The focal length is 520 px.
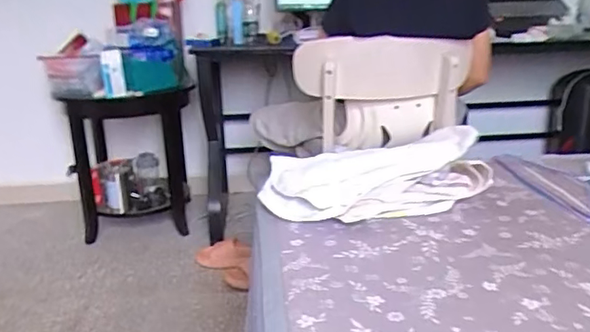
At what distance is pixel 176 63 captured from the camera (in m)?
1.907

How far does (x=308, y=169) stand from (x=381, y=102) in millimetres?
367

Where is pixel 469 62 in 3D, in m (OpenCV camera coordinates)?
(0.445, -0.266, 1.338)

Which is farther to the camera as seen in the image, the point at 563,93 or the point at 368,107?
the point at 563,93

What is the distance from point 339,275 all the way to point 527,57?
151.0 cm

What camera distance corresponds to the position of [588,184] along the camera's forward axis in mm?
1105

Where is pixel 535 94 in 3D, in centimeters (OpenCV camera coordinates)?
(109.6, -32.3, 238.0)

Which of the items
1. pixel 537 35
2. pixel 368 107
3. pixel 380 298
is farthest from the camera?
pixel 537 35

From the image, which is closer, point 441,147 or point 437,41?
point 441,147

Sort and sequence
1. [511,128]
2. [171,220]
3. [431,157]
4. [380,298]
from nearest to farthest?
[380,298] → [431,157] → [171,220] → [511,128]

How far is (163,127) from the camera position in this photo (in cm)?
198.1

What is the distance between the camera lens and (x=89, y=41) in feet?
6.353

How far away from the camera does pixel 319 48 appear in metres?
1.256

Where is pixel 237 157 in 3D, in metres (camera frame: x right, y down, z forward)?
(-0.281, -0.040, 2.566)

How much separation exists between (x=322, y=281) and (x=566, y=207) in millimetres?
543

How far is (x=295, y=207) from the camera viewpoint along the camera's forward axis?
1010 mm

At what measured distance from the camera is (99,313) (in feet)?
5.303

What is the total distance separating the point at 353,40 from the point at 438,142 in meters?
0.319

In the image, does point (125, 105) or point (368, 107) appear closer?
point (368, 107)

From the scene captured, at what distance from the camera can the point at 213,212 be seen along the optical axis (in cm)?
205.8

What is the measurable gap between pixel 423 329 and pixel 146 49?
1.517 metres

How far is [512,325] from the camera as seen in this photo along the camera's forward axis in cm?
66.5

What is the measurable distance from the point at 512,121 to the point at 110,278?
6.185 feet
